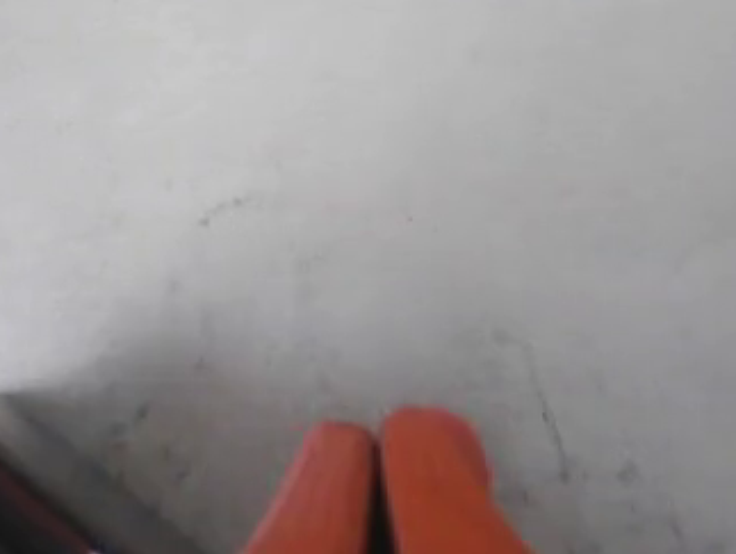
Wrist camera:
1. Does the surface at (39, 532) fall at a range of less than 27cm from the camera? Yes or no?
Yes.
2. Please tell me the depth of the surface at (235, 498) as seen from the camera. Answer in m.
Around 0.255m.
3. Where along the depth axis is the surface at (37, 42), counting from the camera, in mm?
308mm, roughly.
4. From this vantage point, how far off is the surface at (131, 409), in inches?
Maybe 10.7in.
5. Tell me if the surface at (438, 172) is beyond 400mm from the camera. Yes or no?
No.
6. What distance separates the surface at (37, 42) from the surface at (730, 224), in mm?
Close to 194mm.
